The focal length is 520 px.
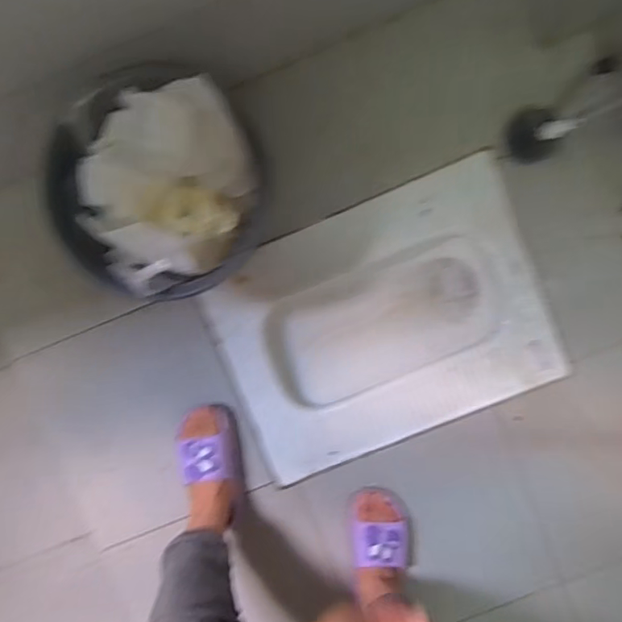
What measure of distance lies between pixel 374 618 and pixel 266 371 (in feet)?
2.082

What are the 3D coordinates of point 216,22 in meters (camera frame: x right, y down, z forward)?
(-0.161, -0.491, 0.876)

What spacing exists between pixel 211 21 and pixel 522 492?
1056 millimetres

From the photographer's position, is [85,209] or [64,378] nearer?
[85,209]

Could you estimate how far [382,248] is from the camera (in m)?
1.013

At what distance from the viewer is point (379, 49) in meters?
0.959

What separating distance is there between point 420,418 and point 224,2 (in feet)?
2.658

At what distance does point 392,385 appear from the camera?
0.991 meters

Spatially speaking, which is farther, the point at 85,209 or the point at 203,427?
the point at 203,427

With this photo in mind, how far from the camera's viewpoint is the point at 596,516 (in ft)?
3.481

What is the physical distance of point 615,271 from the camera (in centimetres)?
100.9

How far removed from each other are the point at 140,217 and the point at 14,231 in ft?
1.742

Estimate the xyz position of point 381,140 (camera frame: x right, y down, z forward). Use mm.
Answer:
(144, -347, 1050)

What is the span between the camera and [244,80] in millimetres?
942

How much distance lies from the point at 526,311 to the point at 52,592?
48.75 inches

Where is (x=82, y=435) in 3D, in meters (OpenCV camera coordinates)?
(-0.513, 0.280, 1.156)

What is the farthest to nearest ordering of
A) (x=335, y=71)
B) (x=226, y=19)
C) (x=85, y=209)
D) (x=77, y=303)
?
(x=77, y=303), (x=335, y=71), (x=226, y=19), (x=85, y=209)

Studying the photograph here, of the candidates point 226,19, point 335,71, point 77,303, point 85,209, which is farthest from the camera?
point 77,303

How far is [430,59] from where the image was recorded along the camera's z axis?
97.0 centimetres

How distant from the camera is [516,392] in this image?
38.54 inches

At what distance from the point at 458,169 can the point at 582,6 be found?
1.018 feet

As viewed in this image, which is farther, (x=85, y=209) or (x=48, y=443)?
(x=48, y=443)

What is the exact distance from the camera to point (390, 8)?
91.9 centimetres
